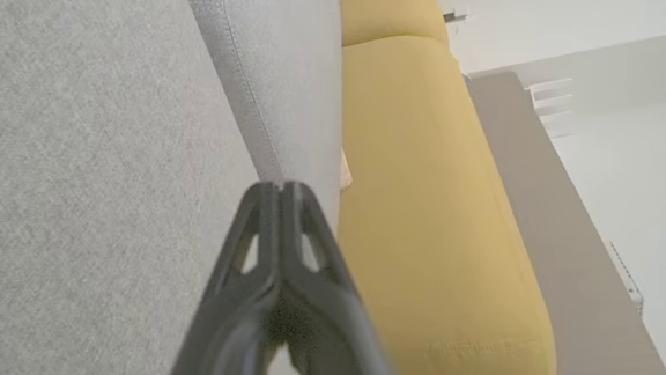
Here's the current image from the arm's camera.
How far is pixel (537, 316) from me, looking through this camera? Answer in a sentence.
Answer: Measured from the camera, pixel (537, 316) is 95.3 cm away.
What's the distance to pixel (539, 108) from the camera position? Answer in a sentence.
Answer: Along the camera's viewing axis, pixel (539, 108) is 208.5 cm out.
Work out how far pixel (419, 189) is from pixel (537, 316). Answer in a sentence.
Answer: Measured point to point, pixel (419, 189) and pixel (537, 316) are 33.3 cm apart.
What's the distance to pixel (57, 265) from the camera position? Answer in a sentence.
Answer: Along the camera's viewing axis, pixel (57, 265) is 19.7 cm out.
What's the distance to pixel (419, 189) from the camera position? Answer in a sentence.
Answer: From the look of it, pixel (419, 189) is 116.9 cm from the camera.
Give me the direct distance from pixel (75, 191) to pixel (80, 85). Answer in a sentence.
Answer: As the crow flies, pixel (75, 191) to pixel (80, 85) is 4.7 cm.
